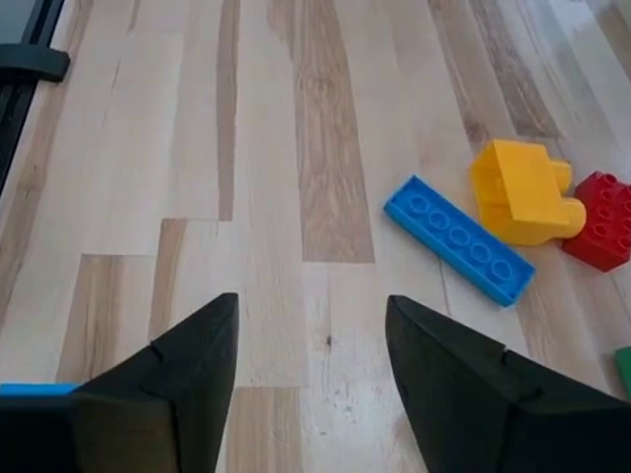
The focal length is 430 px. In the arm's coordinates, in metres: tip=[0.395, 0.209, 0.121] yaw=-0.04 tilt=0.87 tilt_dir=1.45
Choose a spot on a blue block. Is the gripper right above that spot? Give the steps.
Blue block: pixel (485, 260)
Going straight down, the gripper lands at: (269, 395)
Error right in the picture ≈ 0.133 m
Error up in the picture ≈ 0.079 m
Picture right, in the arm's axes = (cos(yaw), sin(yaw)) = (cos(-0.04), sin(-0.04)) = (0.999, -0.040)
Picture up, in the arm's axes = (-sin(yaw), cos(yaw)) = (0.040, 0.999)
Move = error right * picture right + error up * picture up = 0.133 * (0.999, -0.040) + 0.079 * (0.040, 0.999) = (0.136, 0.074) m
Target = tip + move = (0.395, 0.209) + (0.136, 0.074) = (0.531, 0.283) m
Length of the move = sqrt(0.136^2 + 0.074^2) = 0.155 m
Lined up (within 0.02 m)? 0.155 >= 0.02, so no
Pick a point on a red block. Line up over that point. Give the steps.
Red block: pixel (598, 247)
Going straight down, the gripper lands at: (269, 395)
Error right in the picture ≈ 0.211 m
Error up in the picture ≈ 0.090 m
Picture right, in the arm's axes = (cos(yaw), sin(yaw)) = (cos(-0.04), sin(-0.04)) = (0.999, -0.040)
Picture up, in the arm's axes = (-sin(yaw), cos(yaw)) = (0.040, 0.999)
Move = error right * picture right + error up * picture up = 0.211 * (0.999, -0.040) + 0.090 * (0.040, 0.999) = (0.214, 0.081) m
Target = tip + move = (0.395, 0.209) + (0.214, 0.081) = (0.609, 0.290) m
Length of the move = sqrt(0.214^2 + 0.081^2) = 0.229 m
Lined up before the move (within 0.02 m)? 0.229 >= 0.02, so no
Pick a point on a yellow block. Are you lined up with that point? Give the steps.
Yellow block: pixel (519, 179)
Going straight down, the gripper lands at: (269, 395)
Error right in the picture ≈ 0.159 m
Error up in the picture ≈ 0.130 m
Picture right, in the arm's axes = (cos(yaw), sin(yaw)) = (cos(-0.04), sin(-0.04)) = (0.999, -0.040)
Picture up, in the arm's axes = (-sin(yaw), cos(yaw)) = (0.040, 0.999)
Move = error right * picture right + error up * picture up = 0.159 * (0.999, -0.040) + 0.130 * (0.040, 0.999) = (0.164, 0.124) m
Target = tip + move = (0.395, 0.209) + (0.164, 0.124) = (0.559, 0.333) m
Length of the move = sqrt(0.164^2 + 0.124^2) = 0.206 m
Lined up (within 0.02 m)? 0.206 >= 0.02, so no
